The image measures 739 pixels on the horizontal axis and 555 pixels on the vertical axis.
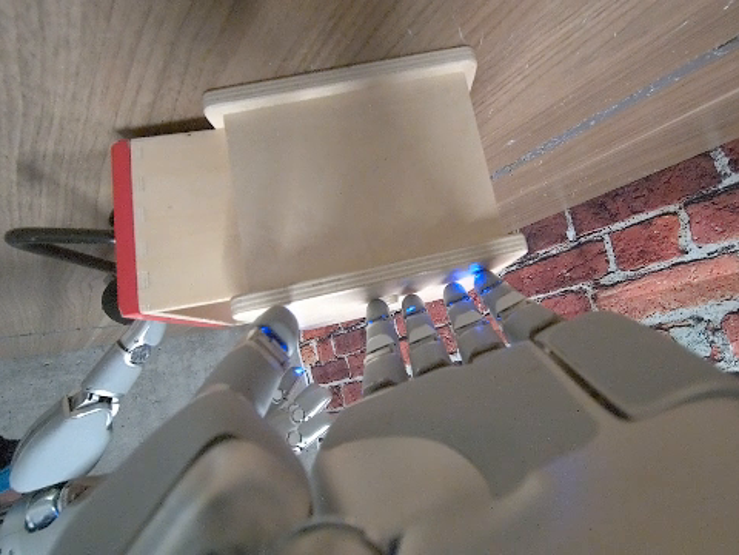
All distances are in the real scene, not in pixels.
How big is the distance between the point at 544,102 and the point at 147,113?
25.1cm

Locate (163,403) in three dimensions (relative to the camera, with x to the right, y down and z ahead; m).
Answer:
(-0.484, 0.277, 0.876)

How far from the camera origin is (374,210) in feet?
0.545

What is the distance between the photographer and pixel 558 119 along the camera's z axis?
10.56 inches

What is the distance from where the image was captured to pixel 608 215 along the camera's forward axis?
48.4 centimetres

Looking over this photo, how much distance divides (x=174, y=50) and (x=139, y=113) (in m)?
0.048

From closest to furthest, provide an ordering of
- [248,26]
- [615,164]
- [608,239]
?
1. [248,26]
2. [615,164]
3. [608,239]

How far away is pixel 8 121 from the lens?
0.187 meters

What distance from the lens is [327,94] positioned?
0.601 ft

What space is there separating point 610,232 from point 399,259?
0.481 m

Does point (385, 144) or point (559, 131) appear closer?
point (385, 144)

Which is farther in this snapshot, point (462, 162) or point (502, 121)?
point (502, 121)

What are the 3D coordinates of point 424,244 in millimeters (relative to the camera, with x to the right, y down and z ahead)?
(27, -14, 160)

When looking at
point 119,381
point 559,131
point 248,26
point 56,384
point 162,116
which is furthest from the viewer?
point 56,384

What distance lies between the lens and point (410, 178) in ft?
0.551

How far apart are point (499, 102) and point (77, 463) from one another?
359 mm

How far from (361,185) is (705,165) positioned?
1.649 ft

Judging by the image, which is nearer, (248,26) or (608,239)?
(248,26)

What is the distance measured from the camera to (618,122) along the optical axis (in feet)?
0.953

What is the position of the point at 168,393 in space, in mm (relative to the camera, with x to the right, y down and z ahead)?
(-478, 260, 885)

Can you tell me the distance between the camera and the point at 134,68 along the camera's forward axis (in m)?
0.169

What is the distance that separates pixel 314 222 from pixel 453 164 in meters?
0.073

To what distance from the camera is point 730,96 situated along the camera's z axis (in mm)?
279
